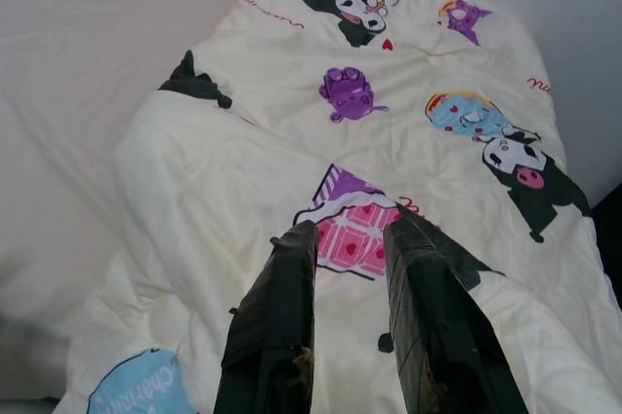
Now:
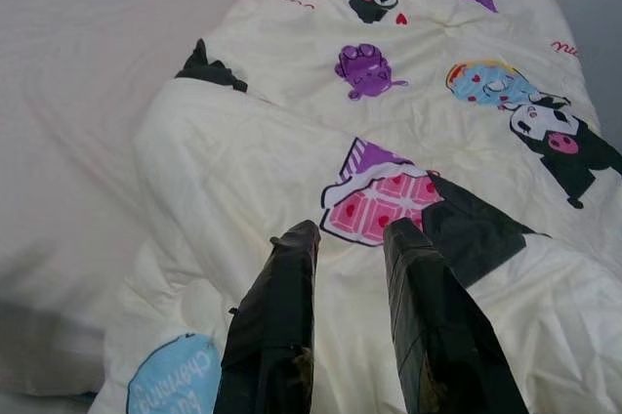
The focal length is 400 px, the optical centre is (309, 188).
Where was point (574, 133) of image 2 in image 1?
[541, 168]
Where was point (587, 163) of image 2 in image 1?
[551, 199]
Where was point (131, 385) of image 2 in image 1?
[92, 397]
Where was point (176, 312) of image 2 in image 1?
[143, 326]
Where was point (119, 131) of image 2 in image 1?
[101, 136]
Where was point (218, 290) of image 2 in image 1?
[186, 307]
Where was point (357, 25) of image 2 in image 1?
[345, 48]
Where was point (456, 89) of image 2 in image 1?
[434, 118]
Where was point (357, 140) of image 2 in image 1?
[333, 166]
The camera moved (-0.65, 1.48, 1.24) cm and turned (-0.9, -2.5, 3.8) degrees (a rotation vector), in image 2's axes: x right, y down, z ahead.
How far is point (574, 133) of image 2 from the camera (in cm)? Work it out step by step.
In image 1: (541, 168)
Lens distortion: small
With the camera's turn undone = (541, 168) rotated by (0.9, 2.5, -3.8) degrees = (563, 145)
Parallax in y = 145 − 133 = 12 px
Pixels from centre = 145 − 188 = -43 px
Depth = (focal length × move down − pixels from centre × move ahead) / parallax = (400 × 1.48 − (-43) × 1.24) / 12 = (592 − (-53.32)) / 12 = 645.32 / 12 = 53.8 cm
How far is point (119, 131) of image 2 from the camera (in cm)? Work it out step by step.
In image 1: (101, 136)
Lens distortion: small
With the camera's turn undone = (101, 136) rotated by (0.9, 2.5, -3.8) degrees = (119, 144)
Parallax in y = 144 − 131 = 13 px
Pixels from centre = 144 − 188 = -44 px
Depth = (focal length × move down − pixels from centre × move ahead) / parallax = (400 × 1.48 − (-44) × 1.24) / 13 = (592 − (-54.56)) / 13 = 646.56 / 13 = 49.7 cm
